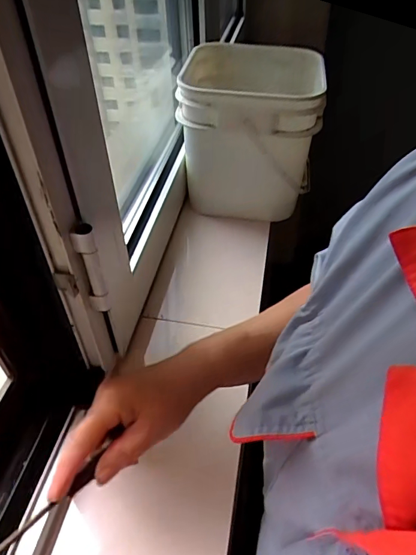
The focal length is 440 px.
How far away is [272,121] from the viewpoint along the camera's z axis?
1.859ft

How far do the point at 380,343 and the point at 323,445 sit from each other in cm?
7.0

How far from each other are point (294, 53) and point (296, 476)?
61.2cm

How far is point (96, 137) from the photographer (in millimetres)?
607

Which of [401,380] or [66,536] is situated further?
[66,536]

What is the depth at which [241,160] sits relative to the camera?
2.010 ft

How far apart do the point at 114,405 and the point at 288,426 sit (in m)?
0.129

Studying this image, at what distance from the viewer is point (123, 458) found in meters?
0.322

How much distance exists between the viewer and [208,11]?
70.6 cm

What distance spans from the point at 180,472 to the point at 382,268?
28.9 cm

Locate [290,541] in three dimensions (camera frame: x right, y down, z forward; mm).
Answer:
(53, 168, 279)

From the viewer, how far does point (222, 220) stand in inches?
27.48

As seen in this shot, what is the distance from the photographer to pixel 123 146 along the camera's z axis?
681 millimetres

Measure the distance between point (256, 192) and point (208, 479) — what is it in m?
0.401

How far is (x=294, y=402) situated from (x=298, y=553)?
90 mm

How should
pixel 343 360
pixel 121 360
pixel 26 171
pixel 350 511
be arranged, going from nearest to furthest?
1. pixel 350 511
2. pixel 343 360
3. pixel 26 171
4. pixel 121 360

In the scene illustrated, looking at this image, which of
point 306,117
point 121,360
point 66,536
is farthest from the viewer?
point 306,117

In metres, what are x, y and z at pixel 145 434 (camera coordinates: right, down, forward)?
(-0.047, 0.117, 0.326)

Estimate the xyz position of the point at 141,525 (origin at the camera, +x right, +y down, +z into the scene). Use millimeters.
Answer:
(-64, 236, 417)

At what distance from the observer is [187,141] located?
61.8 centimetres

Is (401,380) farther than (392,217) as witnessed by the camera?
No

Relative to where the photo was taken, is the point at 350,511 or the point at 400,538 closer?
the point at 400,538

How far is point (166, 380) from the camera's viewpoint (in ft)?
1.142
